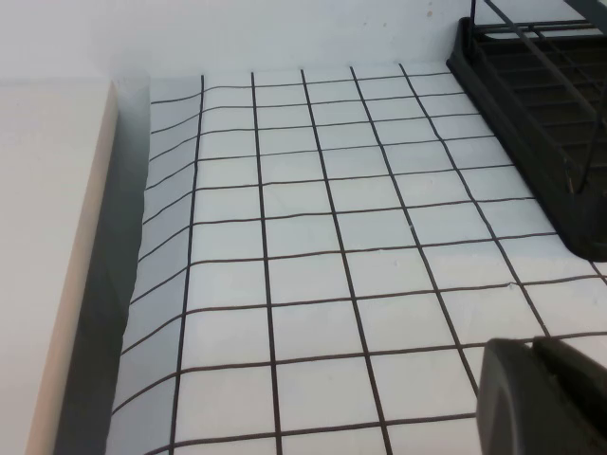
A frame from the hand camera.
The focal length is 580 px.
The estimated depth of the surface at 393,378 from the camera is 319 mm.
Measured from the camera, the surface at 125,14 is 548 mm away.
The depth at the surface at 412,107 is 550 mm.
The image puts the surface at 269,103 at a depth of 557 mm.
The distance of the surface at 393,378 from the surface at 125,14 is about 427 mm.
